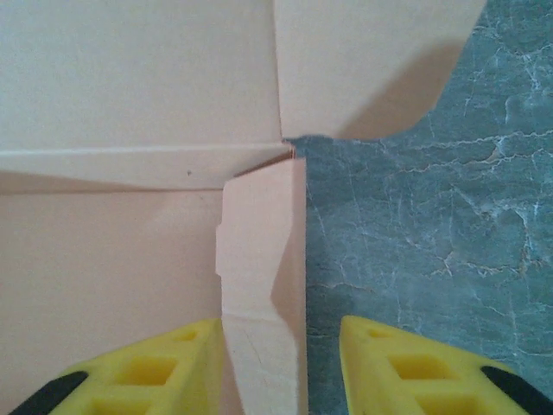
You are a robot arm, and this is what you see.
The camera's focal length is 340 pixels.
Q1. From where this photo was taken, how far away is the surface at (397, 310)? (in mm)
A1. 137 millimetres

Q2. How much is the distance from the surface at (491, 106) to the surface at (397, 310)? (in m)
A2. 0.101 metres

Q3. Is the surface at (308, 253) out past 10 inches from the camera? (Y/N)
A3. N

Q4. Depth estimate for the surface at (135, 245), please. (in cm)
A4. 14.6 centimetres

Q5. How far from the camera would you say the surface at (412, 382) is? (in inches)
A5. 2.4 inches

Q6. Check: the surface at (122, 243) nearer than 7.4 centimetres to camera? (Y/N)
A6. N

